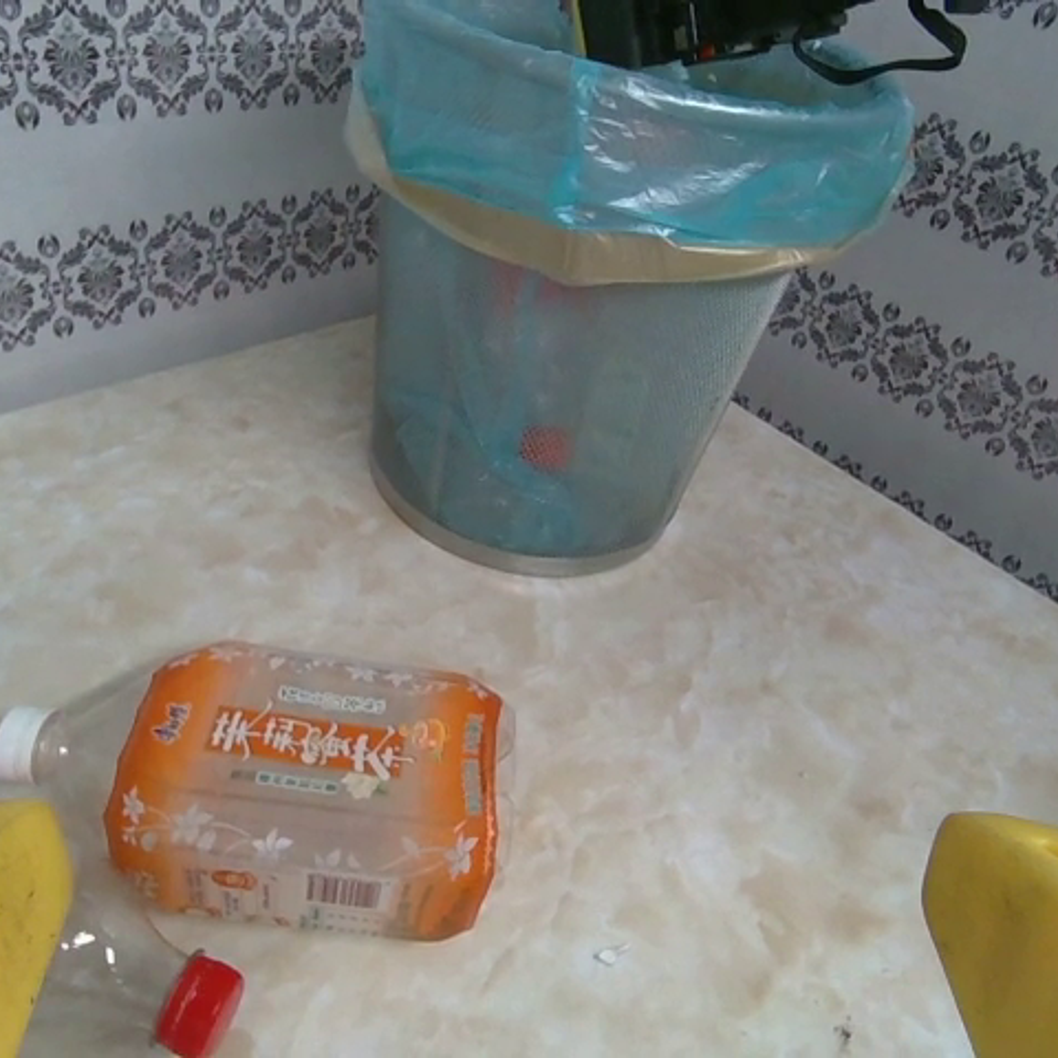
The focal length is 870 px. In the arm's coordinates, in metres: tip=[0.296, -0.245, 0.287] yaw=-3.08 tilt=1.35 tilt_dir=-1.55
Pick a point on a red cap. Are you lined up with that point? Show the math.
Red cap: pixel (199, 1012)
Going straight down, the gripper lands: below the picture
Gap right in the picture ~ -0.057 m
Gap up in the picture ~ 0.069 m
Picture right, in the arm's axes = (cos(yaw), sin(yaw)) = (cos(-3.08), sin(-3.08)) = (-0.998, -0.062)
Picture up, in the arm's axes = (-sin(yaw), cos(yaw)) = (0.062, -0.998)
Move = gap right * picture right + gap up * picture up = -0.057 * (-0.998, -0.062) + 0.069 * (0.062, -0.998) = (0.061, -0.065) m
New position = tip + move = (0.296, -0.245) + (0.061, -0.065) = (0.357, -0.310) m
Distance to move = sqrt(0.061**2 + (-0.065)**2) = 0.089 m
Lined up (within 0.02 m)? 0.089 >= 0.02, so no
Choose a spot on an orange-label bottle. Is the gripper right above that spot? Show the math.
Orange-label bottle: pixel (307, 792)
Going straight down, the gripper lands: below the picture
Gap right in the picture ~ -0.034 m
Gap up in the picture ~ 0.132 m
Picture right, in the arm's axes = (cos(yaw), sin(yaw)) = (cos(-3.08), sin(-3.08)) = (-0.998, -0.062)
Picture up, in the arm's axes = (-sin(yaw), cos(yaw)) = (0.062, -0.998)
Move = gap right * picture right + gap up * picture up = -0.034 * (-0.998, -0.062) + 0.132 * (0.062, -0.998) = (0.042, -0.130) m
New position = tip + move = (0.296, -0.245) + (0.042, -0.130) = (0.338, -0.375) m
Distance to move = sqrt(0.042**2 + (-0.130)**2) = 0.137 m
Lined up (within 0.02 m)? 0.137 >= 0.02, so no
